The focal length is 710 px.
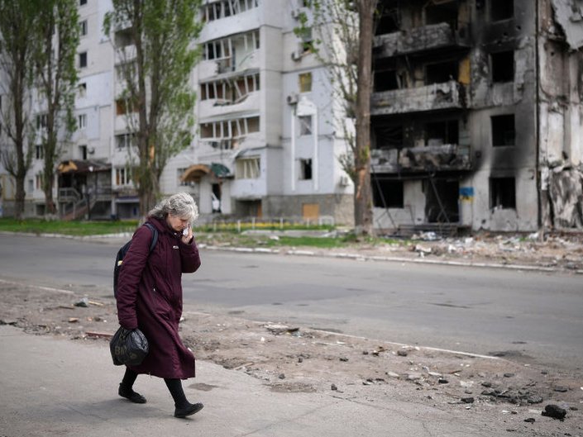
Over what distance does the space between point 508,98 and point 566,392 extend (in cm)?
3025

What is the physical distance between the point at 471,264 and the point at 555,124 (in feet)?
56.3

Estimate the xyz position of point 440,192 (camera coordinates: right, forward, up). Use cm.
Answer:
(812, 3888, 140)

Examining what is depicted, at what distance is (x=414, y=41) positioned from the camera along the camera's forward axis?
3711 cm

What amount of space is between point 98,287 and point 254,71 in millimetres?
37797

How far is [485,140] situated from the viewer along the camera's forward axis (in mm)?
35684

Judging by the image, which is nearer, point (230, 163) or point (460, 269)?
point (460, 269)

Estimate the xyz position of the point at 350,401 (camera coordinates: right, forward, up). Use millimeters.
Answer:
(495, 6007, -1542)

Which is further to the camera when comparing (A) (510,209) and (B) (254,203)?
(B) (254,203)

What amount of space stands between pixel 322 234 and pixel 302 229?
5571mm

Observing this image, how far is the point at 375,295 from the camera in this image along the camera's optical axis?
1366 cm

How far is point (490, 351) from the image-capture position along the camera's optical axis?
27.6 feet

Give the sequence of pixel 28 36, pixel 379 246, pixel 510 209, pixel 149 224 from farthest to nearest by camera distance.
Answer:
pixel 28 36, pixel 510 209, pixel 379 246, pixel 149 224

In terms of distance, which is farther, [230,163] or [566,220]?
[230,163]

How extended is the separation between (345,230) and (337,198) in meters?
8.18

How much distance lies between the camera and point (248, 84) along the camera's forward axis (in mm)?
51965

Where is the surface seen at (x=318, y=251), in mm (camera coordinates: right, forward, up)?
(966, 25217, -1173)

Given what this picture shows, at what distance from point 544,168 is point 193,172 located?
2771 centimetres

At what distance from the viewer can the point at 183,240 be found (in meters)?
5.68

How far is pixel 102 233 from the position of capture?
123 feet

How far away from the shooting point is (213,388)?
6.38 meters

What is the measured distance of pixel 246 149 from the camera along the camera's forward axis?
51433 millimetres

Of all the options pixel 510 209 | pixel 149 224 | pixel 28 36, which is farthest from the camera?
pixel 28 36
